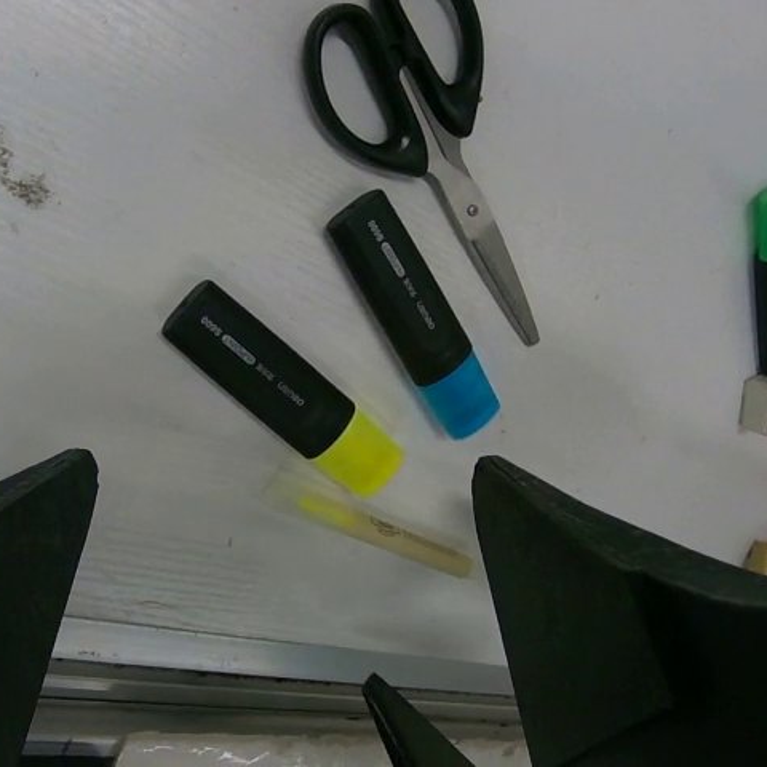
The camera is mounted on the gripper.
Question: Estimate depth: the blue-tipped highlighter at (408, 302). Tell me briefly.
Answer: Roughly 22.5 centimeters from the viewpoint.

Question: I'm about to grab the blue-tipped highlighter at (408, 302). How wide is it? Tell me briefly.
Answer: roughly 2.5 centimeters

